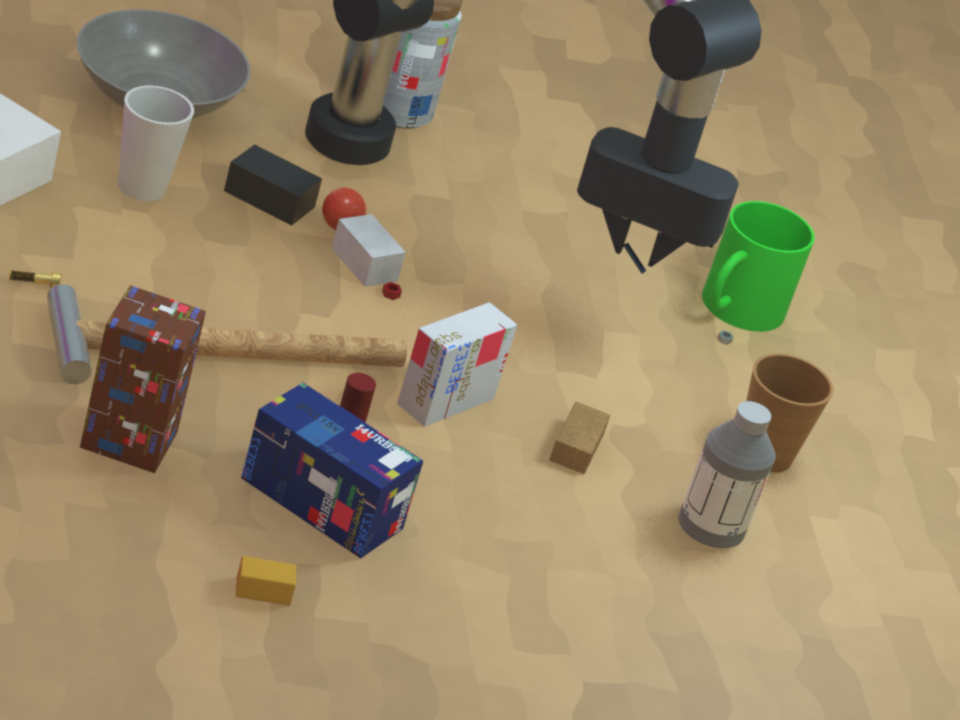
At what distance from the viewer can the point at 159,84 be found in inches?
115.75

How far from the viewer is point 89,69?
2.849 m

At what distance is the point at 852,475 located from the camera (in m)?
2.698

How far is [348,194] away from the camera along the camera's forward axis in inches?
109.88

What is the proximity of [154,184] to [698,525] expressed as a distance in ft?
2.054

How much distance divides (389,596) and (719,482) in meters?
0.320

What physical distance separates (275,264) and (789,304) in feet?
1.681

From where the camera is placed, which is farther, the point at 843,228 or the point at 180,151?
the point at 843,228

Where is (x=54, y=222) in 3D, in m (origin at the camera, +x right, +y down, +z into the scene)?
(-0.396, -0.128, 2.708)

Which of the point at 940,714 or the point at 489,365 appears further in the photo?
the point at 489,365

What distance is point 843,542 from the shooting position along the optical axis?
2.611m

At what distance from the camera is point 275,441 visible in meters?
2.432

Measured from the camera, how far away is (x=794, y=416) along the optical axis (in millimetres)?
2620

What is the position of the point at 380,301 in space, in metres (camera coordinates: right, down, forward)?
(-0.094, -0.055, 2.736)

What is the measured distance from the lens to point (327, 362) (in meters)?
2.630

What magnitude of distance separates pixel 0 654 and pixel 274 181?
70.9 centimetres

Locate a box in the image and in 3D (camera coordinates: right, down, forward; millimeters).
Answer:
[331,469], at (-123, 91, 2407)

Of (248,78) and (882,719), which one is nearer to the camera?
(882,719)
